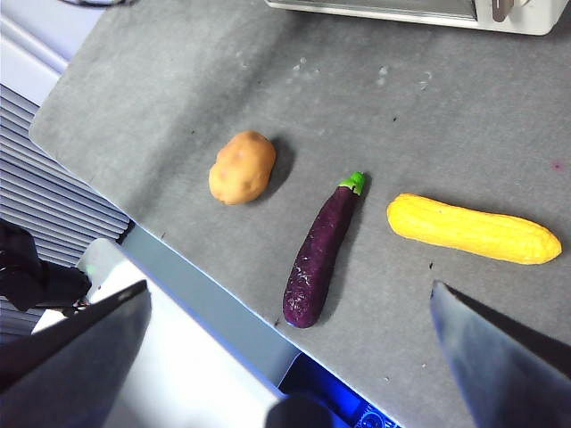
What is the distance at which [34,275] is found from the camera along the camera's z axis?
464mm

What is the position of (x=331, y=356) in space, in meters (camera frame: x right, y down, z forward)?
(0.036, 0.133, 0.372)

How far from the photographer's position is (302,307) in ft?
1.206

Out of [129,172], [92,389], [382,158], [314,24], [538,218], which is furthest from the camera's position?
[129,172]

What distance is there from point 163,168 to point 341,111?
0.277m

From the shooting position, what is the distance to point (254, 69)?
56.9cm

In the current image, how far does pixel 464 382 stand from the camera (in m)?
0.112

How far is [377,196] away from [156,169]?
0.346 m

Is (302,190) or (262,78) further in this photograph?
(262,78)

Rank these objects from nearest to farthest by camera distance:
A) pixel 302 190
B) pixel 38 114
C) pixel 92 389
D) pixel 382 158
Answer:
pixel 92 389 → pixel 382 158 → pixel 302 190 → pixel 38 114

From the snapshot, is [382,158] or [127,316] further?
[382,158]

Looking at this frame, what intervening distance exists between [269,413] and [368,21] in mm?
462

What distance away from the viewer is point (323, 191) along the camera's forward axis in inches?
17.35

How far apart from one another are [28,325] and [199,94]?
146.3 cm

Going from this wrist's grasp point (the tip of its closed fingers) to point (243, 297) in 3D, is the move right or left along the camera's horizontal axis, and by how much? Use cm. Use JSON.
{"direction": "left", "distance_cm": 5.4}

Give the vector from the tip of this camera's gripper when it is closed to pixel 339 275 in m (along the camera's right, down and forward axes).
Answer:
(0.046, 0.036, 0.262)

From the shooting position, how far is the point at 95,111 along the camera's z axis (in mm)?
740

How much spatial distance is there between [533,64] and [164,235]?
1.501ft

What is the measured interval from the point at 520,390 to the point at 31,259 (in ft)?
1.668

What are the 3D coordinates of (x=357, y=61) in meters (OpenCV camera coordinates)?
(0.078, -0.181, 0.484)

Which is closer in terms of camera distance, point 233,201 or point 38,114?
point 233,201

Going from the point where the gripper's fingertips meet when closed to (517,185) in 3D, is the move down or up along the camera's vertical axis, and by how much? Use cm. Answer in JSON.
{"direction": "up", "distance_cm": 4.9}

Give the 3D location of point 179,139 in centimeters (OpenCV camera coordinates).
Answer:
(-16.6, -10.8, 59.4)

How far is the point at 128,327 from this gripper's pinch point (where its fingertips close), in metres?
0.051

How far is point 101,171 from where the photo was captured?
66.0 centimetres

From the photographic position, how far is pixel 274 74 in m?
0.546

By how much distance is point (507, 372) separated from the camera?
95 millimetres
